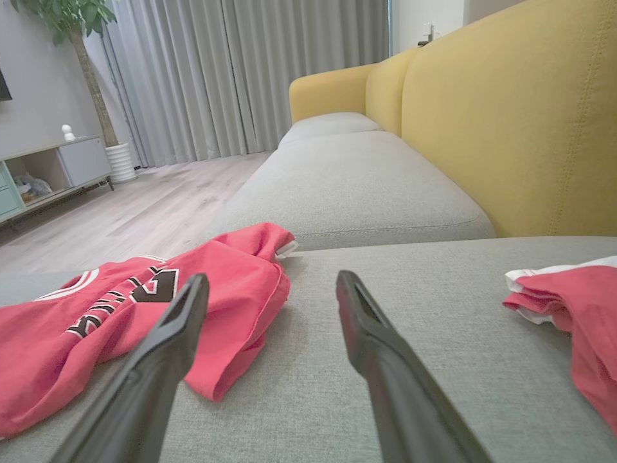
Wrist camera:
how much farther is the spot at pixel (x=65, y=112) compared to the spot at pixel (x=609, y=29) Answer: 224 centimeters
how much farther is the spot at pixel (x=258, y=53) compared to the spot at pixel (x=561, y=436) Answer: 313 centimeters
how much farther is the spot at pixel (x=122, y=59) compared to the spot at pixel (x=382, y=143) Answer: 218 centimeters
Depth to the spot at pixel (x=308, y=204), please. Answer: 65 centimeters
Length of the straight line joining the spot at pixel (x=308, y=204) and the spot at pixel (x=561, y=436)? Answer: 52 centimeters
how far is it the spot at pixel (x=122, y=59) to the spot at pixel (x=609, y=29) Answer: 407 centimeters
